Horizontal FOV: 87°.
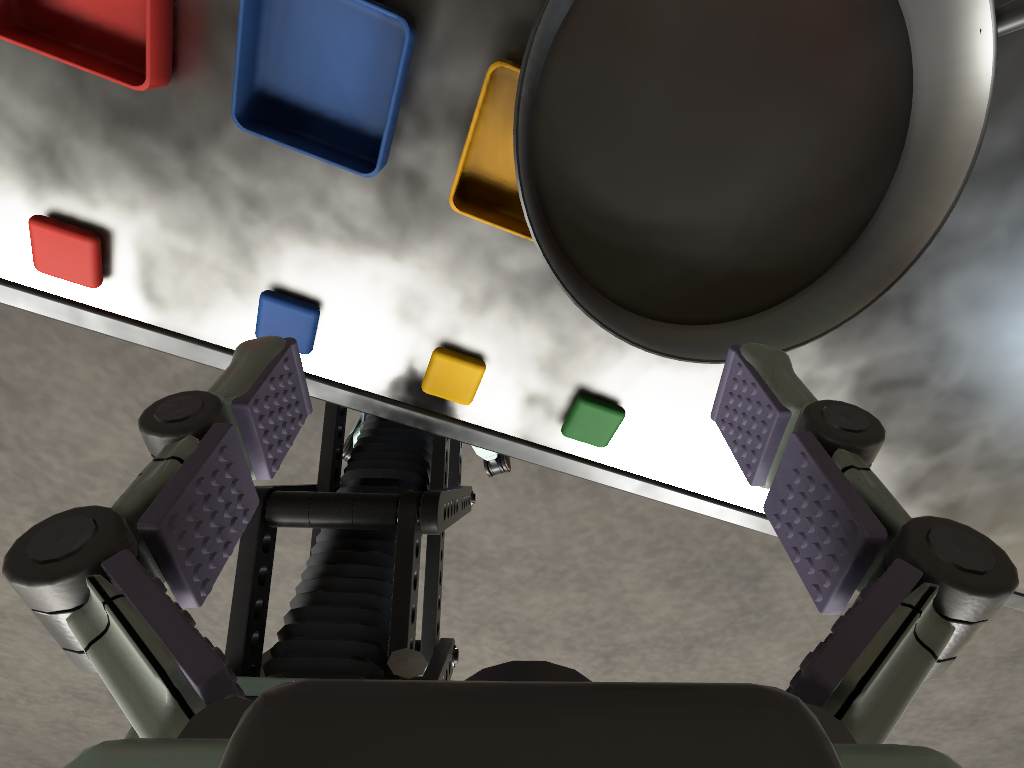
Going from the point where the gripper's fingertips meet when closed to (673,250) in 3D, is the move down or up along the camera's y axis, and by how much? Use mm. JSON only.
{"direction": "up", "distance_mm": 92}

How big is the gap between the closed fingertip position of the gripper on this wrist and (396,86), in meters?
0.29

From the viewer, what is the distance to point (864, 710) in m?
0.07

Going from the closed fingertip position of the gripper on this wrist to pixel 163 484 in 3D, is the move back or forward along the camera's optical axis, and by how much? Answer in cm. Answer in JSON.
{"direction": "back", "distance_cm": 4.8}

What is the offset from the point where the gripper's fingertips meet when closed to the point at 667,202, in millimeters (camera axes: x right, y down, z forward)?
(106, -121, 227)

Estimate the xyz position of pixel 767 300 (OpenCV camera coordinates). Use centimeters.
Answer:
(18.8, -6.1, 39.8)

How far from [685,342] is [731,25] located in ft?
0.65

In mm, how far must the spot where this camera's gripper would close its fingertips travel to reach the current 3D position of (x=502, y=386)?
366

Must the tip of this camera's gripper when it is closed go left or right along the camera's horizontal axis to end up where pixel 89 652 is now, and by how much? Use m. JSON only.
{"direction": "left", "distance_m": 0.058}

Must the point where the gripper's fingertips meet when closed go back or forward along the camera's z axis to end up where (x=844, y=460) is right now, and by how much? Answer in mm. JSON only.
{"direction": "back", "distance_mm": 42}

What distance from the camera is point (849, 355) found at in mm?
479

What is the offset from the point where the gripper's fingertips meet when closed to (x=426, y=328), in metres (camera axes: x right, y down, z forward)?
(-0.075, -0.047, 0.334)

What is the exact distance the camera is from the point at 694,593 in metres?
2.11

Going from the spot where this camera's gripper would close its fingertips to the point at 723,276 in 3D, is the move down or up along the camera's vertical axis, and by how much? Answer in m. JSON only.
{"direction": "up", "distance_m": 0.075}

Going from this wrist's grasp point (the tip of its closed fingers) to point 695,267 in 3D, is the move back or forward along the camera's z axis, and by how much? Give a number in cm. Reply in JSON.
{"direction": "forward", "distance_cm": 24.5}

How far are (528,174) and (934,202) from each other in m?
0.26

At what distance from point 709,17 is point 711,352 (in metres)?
0.21

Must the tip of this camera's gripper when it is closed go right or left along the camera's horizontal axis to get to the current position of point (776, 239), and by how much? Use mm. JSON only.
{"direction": "right", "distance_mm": 186}

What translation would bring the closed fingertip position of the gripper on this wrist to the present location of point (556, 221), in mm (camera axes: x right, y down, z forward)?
(30, -109, 228)

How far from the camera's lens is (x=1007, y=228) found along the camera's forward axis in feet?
1.36
